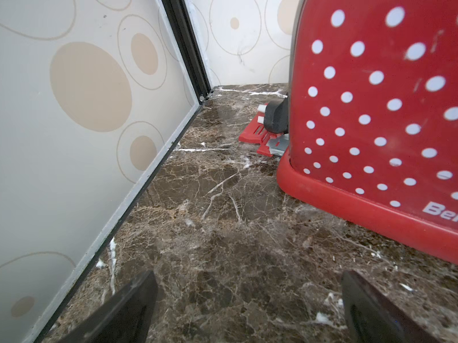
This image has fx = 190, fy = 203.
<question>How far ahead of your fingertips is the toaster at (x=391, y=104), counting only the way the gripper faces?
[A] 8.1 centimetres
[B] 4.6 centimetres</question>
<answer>B</answer>
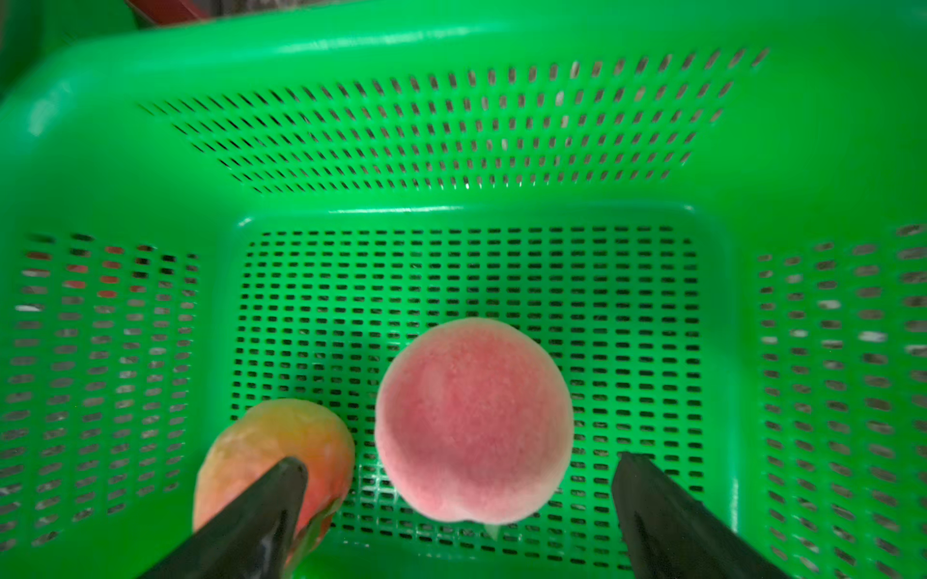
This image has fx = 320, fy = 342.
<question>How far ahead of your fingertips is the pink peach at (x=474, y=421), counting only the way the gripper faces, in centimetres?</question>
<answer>1.6 centimetres</answer>
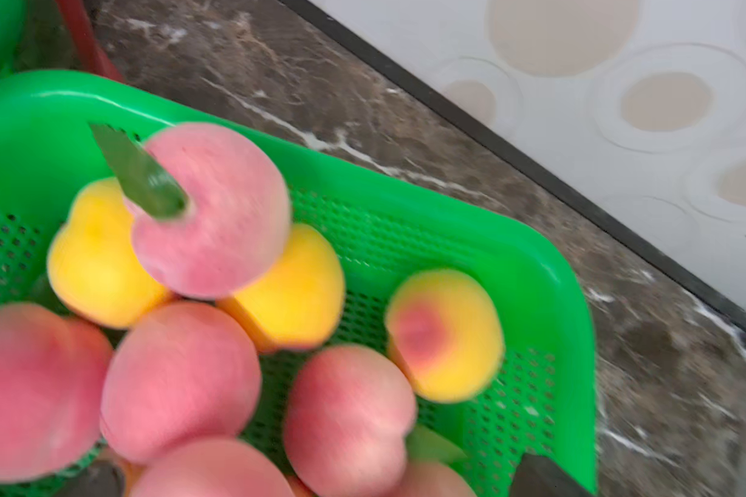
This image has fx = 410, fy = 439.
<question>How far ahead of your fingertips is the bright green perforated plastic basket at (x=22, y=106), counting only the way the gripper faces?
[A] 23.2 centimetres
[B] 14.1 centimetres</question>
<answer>B</answer>
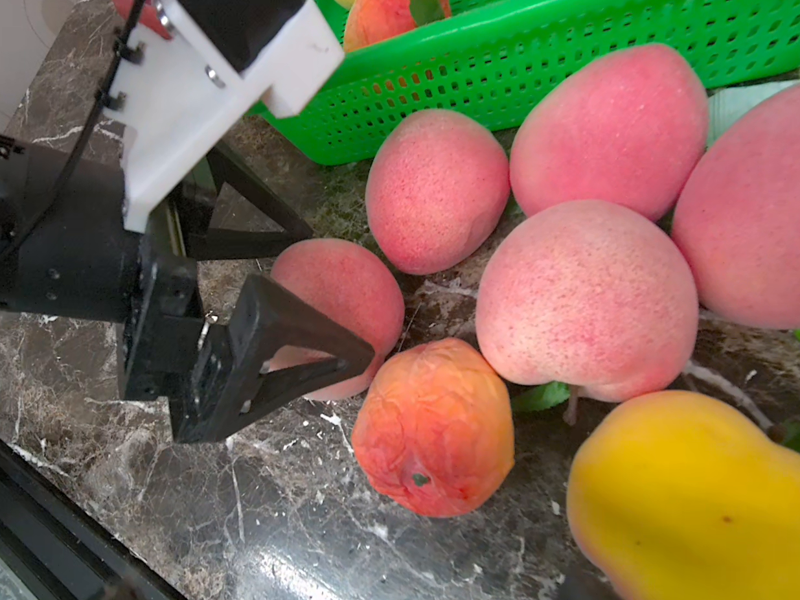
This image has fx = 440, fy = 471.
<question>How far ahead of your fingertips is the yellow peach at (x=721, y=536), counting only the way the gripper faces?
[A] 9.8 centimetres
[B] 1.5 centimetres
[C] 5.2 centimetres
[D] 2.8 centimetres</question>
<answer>D</answer>
